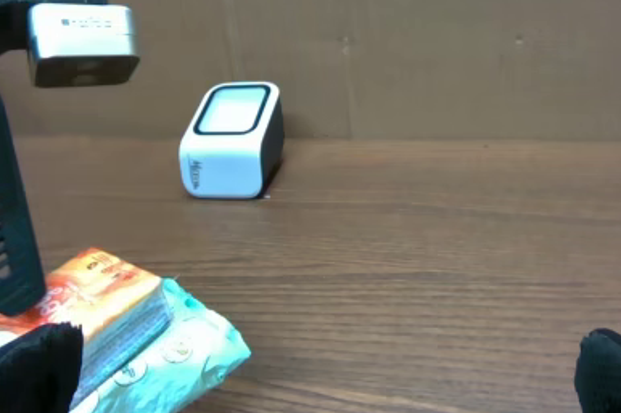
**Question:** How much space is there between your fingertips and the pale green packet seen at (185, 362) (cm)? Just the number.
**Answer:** 13.9

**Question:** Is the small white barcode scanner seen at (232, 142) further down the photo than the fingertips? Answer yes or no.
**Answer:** No

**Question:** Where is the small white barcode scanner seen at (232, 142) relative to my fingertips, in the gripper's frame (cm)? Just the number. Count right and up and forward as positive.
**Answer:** (-10.0, -12.7, 41.0)

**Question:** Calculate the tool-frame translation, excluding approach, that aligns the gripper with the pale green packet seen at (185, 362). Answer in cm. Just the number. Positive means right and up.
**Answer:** (-5.9, -9.1)

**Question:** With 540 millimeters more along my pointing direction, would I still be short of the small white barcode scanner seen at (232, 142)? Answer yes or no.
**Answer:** No

